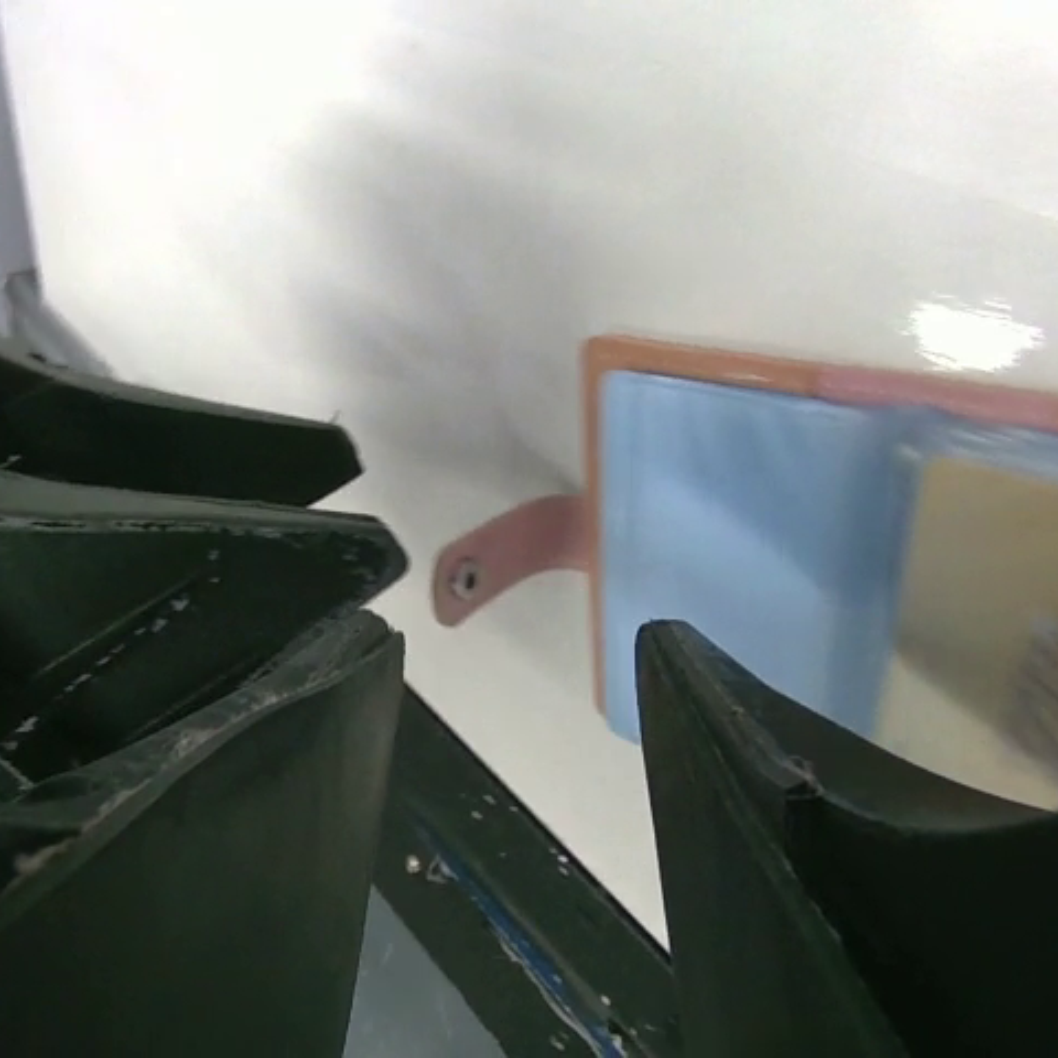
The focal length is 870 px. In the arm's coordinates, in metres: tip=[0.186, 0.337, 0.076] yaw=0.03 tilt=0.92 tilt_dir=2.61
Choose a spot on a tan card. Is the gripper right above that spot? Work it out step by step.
Tan card: at (1032, 640)
Going straight down, the gripper lands at: (719, 534)
Offset right in the image ≈ 0.063 m
Offset up in the image ≈ 0.003 m
Image right, in the arm's axes = (cos(yaw), sin(yaw)) = (cos(0.03), sin(0.03)) = (1.000, 0.030)
Image up, in the arm's axes = (-sin(yaw), cos(yaw)) = (-0.030, 1.000)
Move = offset right · image right + offset up · image up = 0.063 · (1.000, 0.030) + 0.003 · (-0.030, 1.000) = (0.063, 0.005) m
Target = tip + move = (0.186, 0.337) + (0.063, 0.005) = (0.249, 0.342) m
Length of the move = √(0.063² + 0.005²) = 0.063 m
Lined up (within 0.02 m)? 0.063 ≥ 0.02, so no
